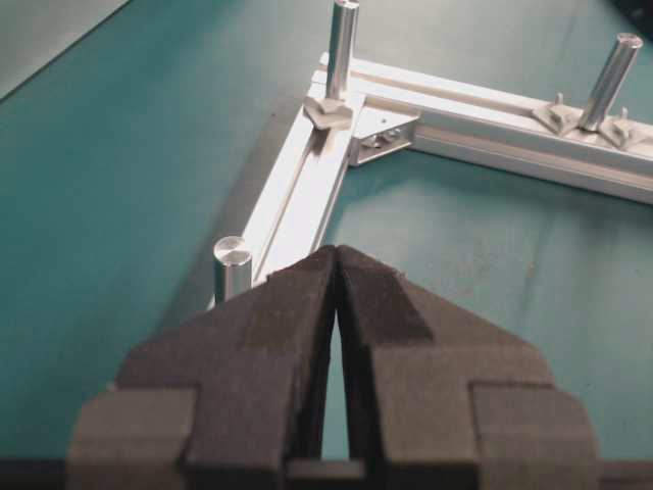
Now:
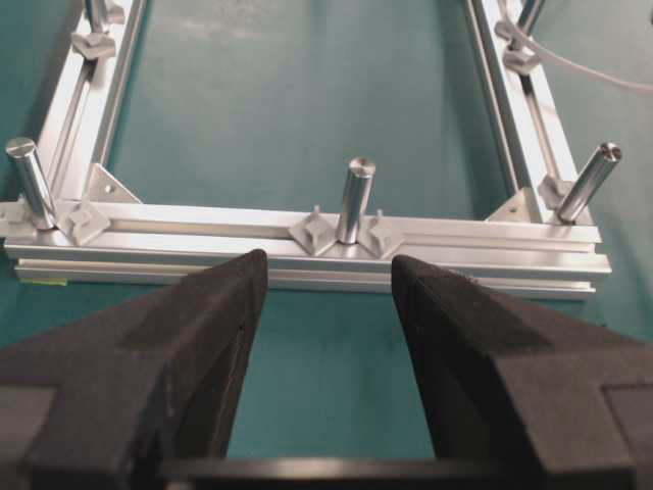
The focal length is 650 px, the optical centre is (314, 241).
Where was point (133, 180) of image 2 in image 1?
out of view
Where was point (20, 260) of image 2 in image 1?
out of view
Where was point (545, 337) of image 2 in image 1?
on the gripper
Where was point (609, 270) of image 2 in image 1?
out of view
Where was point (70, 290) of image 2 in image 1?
out of view
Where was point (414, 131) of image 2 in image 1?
out of view
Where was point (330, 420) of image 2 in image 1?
out of view
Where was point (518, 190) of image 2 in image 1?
out of view
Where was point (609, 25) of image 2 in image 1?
out of view
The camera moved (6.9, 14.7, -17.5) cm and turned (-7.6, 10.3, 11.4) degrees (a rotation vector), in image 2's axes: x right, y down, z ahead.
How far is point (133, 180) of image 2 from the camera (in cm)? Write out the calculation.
Match in image 1: out of view, so can't triangulate
Estimated depth ≈ 38.0 cm
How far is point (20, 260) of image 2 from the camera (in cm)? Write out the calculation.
Match in image 1: out of view, so can't triangulate
Estimated depth ≈ 32.4 cm
